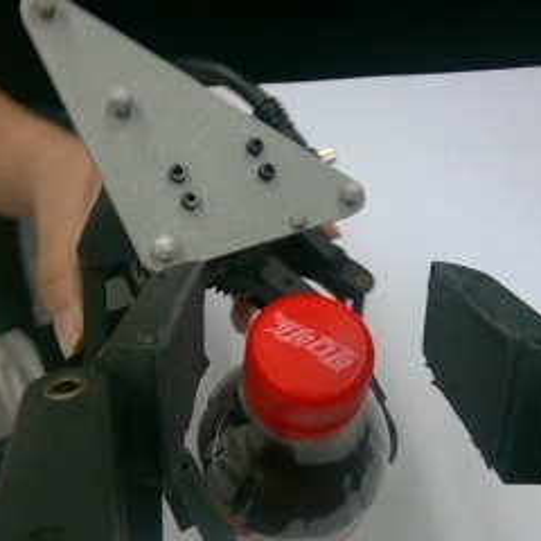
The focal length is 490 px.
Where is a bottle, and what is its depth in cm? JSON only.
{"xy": [294, 431], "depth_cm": 11.8}
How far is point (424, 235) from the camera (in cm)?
38.0
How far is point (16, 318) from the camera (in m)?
0.511
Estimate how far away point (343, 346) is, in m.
0.117
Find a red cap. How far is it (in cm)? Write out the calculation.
Location: (307, 366)
Edges: (300, 437), (316, 296)
Span in the image = sqrt((316 - 300)**2 + (437 - 296)**2) = 142 px
True span ~ 3.5 cm
Distance from the camera = focal length * true span / span in the image = 490 * 3.5 / 142 = 12.1 cm
